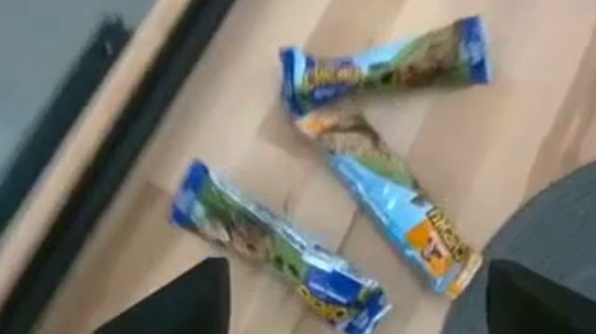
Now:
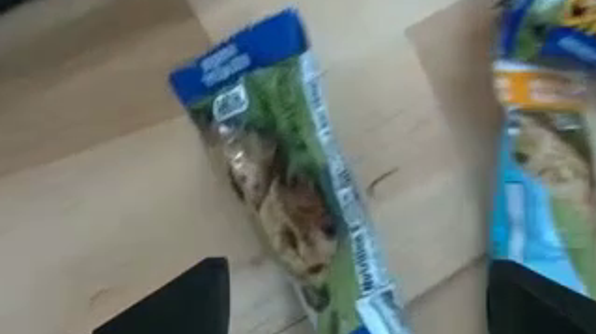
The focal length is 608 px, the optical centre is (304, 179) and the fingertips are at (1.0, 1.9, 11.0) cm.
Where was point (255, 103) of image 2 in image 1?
[205, 206]
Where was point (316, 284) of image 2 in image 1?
[273, 258]
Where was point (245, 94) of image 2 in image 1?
[200, 205]
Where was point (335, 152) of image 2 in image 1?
[247, 201]
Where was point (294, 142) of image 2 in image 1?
[229, 209]
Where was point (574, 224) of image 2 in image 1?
[374, 162]
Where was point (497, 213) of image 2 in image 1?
[346, 180]
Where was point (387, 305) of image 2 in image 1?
[318, 250]
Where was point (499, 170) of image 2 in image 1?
[330, 162]
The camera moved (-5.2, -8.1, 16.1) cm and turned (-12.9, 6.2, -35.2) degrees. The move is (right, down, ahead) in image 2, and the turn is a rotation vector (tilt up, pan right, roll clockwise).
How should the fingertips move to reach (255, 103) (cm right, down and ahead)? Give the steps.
Match in image 1: (205, 206)
Lens distortion: small
Corrected for the turn = (205, 206) rotated by (12.9, -6.2, 35.2) degrees = (181, -11)
Disparity in y = -11 − 103 = -114 px
Pixels from centre = -11 − 179 = -190 px
Depth = (focal length × move down − pixels from centre × move ahead) / disparity = (608 × (-8.1) − (-190) × 16.1) / (-114) = (-4924.8 − (-3059)) / (-114) = -1865.8 / (-114) = 16.4 cm
Right of the camera = (x − centre x) × depth / focal length = (255 − 304) × 16.4 / 608 = -1.3 cm
Down from the camera = (y − centre y) × depth / focal length = (103 − 179) × 16.4 / 608 = -2.0 cm
Offset = (right, down, depth) − fingertips = (-1.3, -2.0, 16.4) − (1.0, 1.9, 11.0) = (-2.3, -3.9, 5.4) cm
Between the fingers? no
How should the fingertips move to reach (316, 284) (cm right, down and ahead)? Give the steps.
Match in image 1: (273, 258)
Lens distortion: small
Corrected for the turn = (273, 258) rotated by (12.9, -6.2, 35.2) degrees = (211, 76)
Disparity in y = 76 − 284 = -208 px
Pixels from centre = 76 − 179 = -103 px
Depth = (focal length × move down − pixels from centre × move ahead) / disparity = (608 × (-8.1) − (-103) × 16.1) / (-208) = (-4924.8 − (-1658.3)) / (-208) = -3266.5 / (-208) = 15.7 cm
Right of the camera = (x − centre x) × depth / focal length = (316 − 304) × 15.7 / 608 = 0.3 cm
Down from the camera = (y − centre y) × depth / focal length = (284 − 179) × 15.7 / 608 = 2.7 cm
Offset = (right, down, depth) − fingertips = (0.3, 2.7, 15.7) − (1.0, 1.9, 11.0) = (-0.7, 0.8, 4.7) cm
Between the fingers? no
